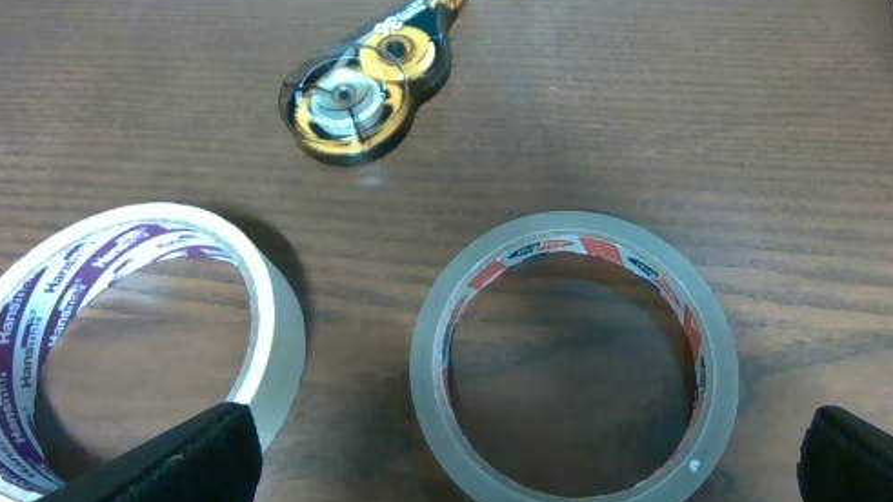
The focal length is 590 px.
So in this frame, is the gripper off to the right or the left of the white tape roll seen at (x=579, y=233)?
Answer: left
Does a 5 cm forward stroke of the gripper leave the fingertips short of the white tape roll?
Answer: yes
